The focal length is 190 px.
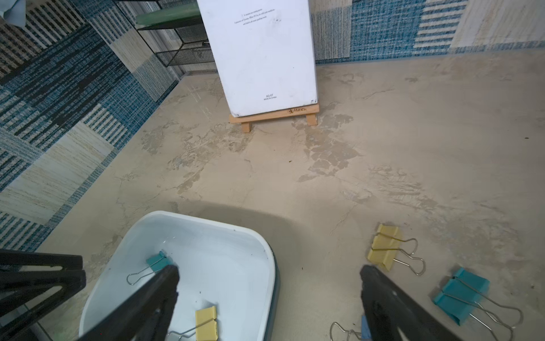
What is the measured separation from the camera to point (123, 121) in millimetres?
645

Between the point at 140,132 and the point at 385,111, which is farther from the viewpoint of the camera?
the point at 140,132

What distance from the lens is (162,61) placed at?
2.038 ft

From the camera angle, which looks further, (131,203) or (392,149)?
(131,203)

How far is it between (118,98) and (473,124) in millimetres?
898

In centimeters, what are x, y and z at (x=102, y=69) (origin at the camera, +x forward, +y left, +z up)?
(57.6, 50.4, 28.0)

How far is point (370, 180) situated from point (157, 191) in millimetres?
445

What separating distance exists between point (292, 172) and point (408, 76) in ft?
1.061

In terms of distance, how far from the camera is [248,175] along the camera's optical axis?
1.292ft

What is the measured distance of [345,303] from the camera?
0.786ft

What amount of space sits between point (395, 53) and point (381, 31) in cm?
6.2

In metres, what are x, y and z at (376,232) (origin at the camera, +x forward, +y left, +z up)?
(0.272, -0.152, -0.083)

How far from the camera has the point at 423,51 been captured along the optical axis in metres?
0.456

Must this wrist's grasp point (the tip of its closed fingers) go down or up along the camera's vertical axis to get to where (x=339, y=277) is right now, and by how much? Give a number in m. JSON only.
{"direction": "down", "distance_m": 0.084}

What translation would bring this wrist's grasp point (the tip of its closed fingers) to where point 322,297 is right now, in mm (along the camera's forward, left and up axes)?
(154, -68, -105)

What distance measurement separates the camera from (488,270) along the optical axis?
0.722ft

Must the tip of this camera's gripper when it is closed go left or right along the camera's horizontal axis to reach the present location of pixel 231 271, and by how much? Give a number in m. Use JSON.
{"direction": "left", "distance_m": 0.057}

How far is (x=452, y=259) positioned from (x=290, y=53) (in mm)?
351

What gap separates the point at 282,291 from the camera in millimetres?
265

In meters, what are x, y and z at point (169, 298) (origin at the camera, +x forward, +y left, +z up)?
(0.089, 0.046, -0.056)

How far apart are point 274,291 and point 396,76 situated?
0.472 meters

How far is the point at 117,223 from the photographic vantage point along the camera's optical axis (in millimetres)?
425

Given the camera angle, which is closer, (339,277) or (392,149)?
(339,277)

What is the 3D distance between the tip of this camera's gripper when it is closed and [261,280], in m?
0.193

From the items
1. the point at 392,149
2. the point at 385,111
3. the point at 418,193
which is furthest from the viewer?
the point at 385,111

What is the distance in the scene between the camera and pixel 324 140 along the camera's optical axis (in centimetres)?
38.7

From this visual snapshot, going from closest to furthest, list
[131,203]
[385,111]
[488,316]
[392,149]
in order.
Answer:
[488,316] → [392,149] → [385,111] → [131,203]
